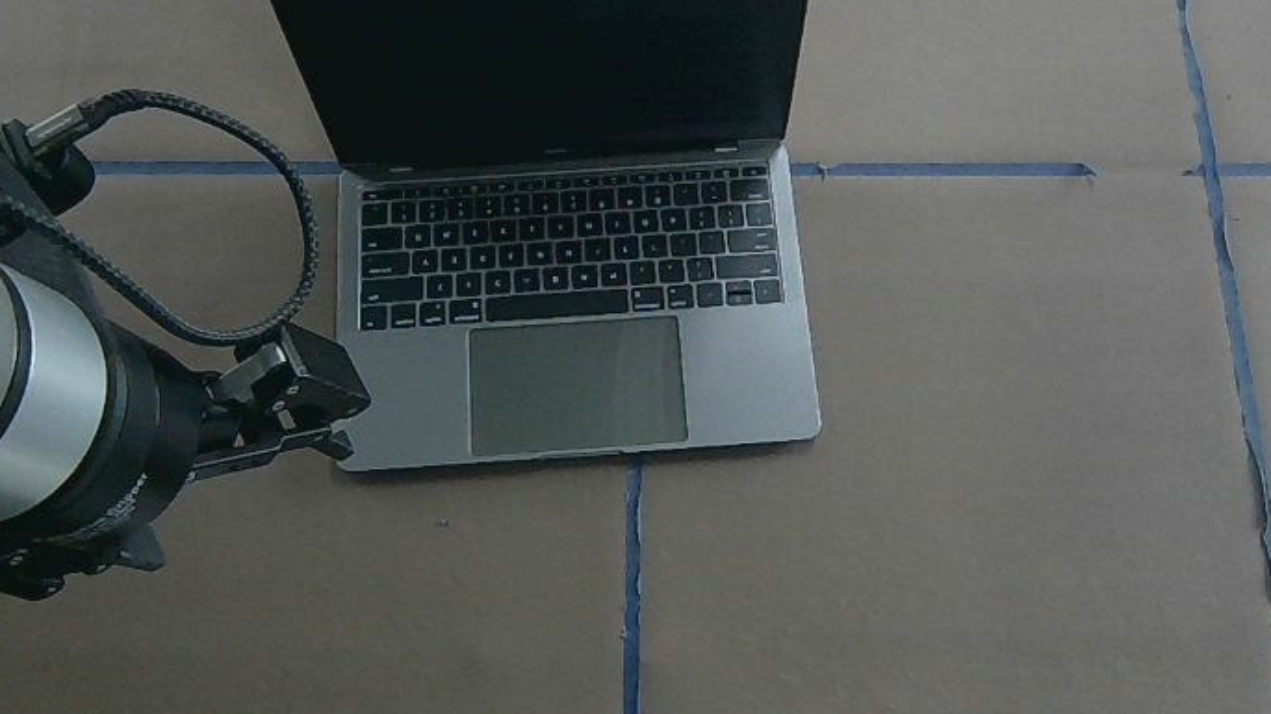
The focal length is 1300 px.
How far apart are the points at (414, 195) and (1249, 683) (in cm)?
61.4
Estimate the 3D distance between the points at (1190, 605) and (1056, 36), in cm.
40.9
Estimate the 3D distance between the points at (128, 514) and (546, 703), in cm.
40.0
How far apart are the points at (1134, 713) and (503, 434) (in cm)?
41.8
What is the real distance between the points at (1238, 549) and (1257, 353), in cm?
13.3
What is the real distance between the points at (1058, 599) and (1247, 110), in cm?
38.7
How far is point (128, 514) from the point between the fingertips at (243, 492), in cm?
13.6
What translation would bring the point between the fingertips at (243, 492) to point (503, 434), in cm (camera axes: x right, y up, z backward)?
7.8, 0.2, -26.7
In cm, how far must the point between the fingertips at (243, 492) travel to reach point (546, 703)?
28.6
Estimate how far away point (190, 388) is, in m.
0.443
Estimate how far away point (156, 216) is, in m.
0.887
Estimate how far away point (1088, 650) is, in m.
0.789
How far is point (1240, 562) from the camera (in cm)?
80.2
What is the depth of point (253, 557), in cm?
80.0
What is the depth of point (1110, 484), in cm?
82.5
